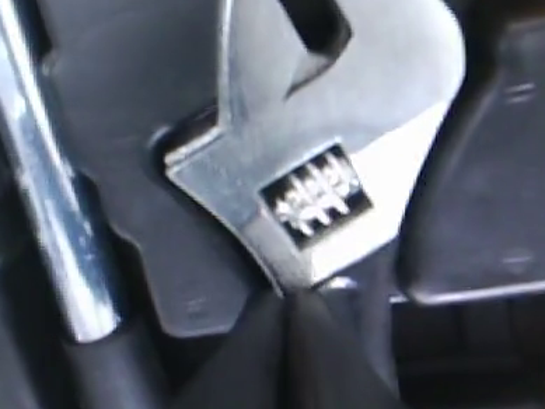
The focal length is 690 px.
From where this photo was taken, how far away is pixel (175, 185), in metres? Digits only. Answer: 0.121
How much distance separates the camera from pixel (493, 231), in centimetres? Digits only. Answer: 11.8
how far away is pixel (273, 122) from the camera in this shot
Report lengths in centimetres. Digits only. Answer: 11.1
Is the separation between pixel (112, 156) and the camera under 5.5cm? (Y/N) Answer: N
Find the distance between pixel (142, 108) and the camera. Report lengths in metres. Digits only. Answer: 0.115
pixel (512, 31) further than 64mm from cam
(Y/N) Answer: Y
